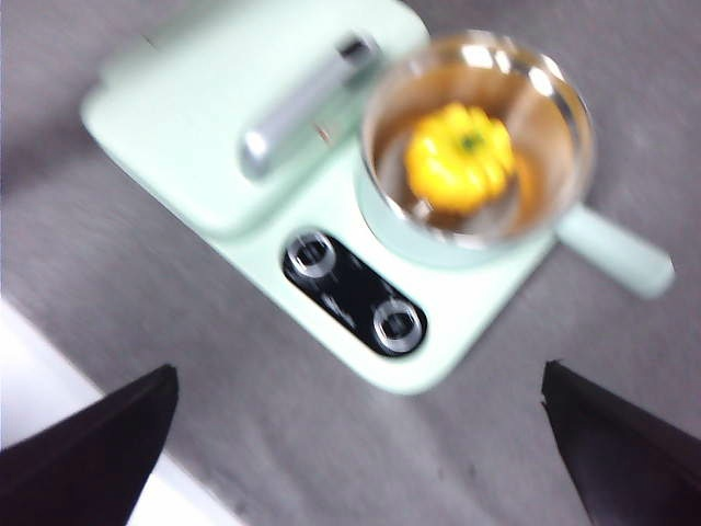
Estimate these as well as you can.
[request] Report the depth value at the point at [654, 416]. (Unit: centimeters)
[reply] 9.3 centimeters
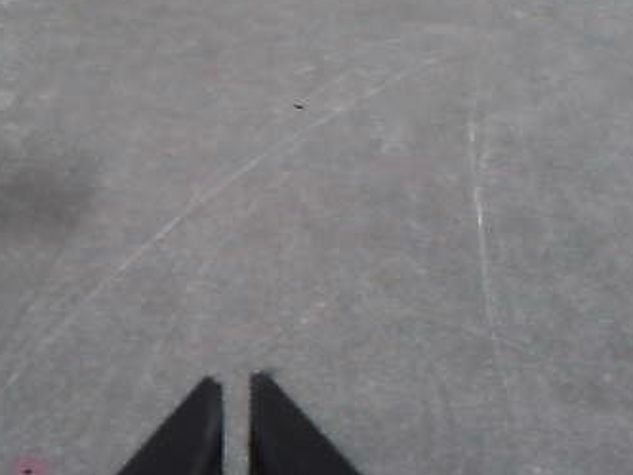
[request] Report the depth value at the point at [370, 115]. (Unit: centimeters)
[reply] 46.3 centimeters
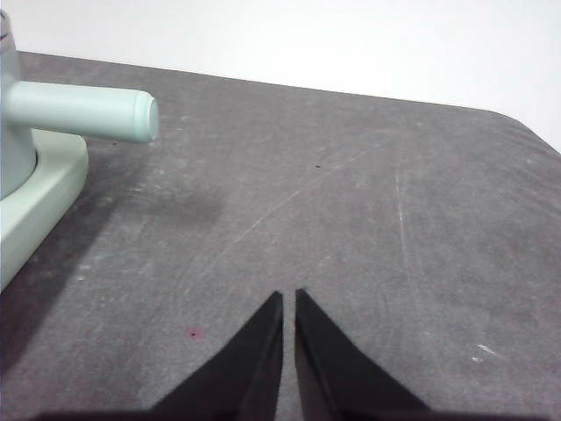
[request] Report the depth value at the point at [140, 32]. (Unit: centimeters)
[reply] 64.9 centimeters
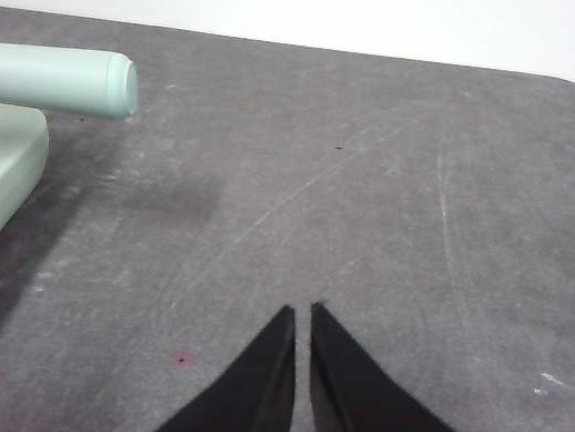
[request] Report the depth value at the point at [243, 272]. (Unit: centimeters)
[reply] 30.5 centimeters
